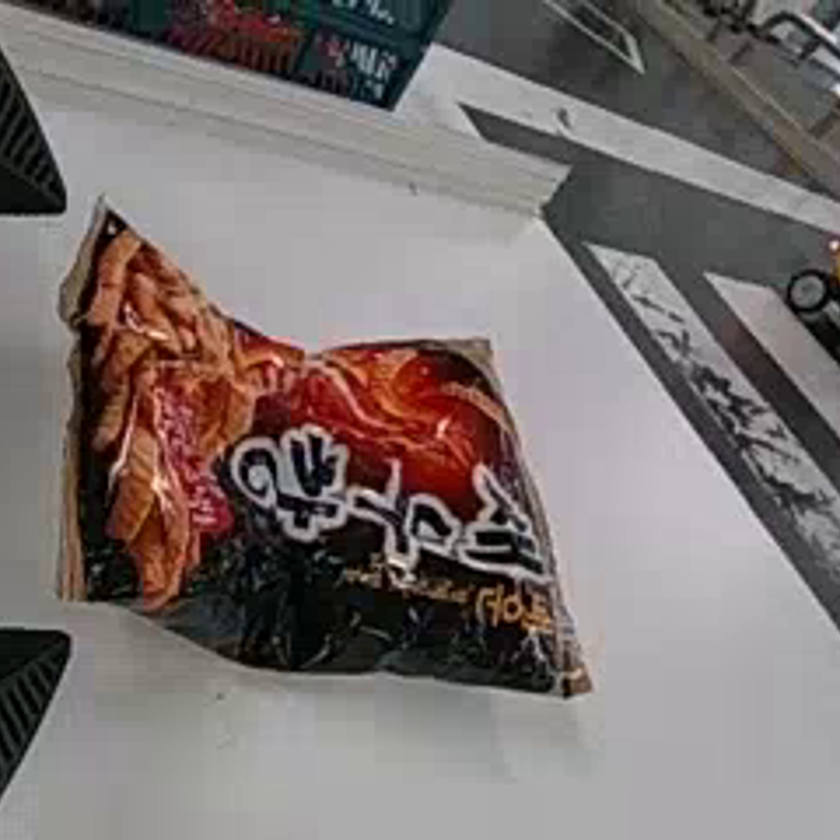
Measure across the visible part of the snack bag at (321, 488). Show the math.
Real size ≈ 18.1 cm
Endpoints: (75, 398), (555, 574)
Size in pixels = √((555 − 75)² + (574 − 398)²) = 511 px
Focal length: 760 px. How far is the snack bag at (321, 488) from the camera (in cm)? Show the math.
Depth = focal length × real size ÷ size in pixels = 760 × 18.1 ÷ 511 = 26.9 cm
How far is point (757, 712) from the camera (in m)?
0.366
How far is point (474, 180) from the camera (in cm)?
59.4
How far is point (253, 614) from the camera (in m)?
0.241
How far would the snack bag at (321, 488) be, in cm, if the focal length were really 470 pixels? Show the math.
Depth = focal length × real size ÷ size in pixels = 470 × 18.1 ÷ 511 = 16.6 cm
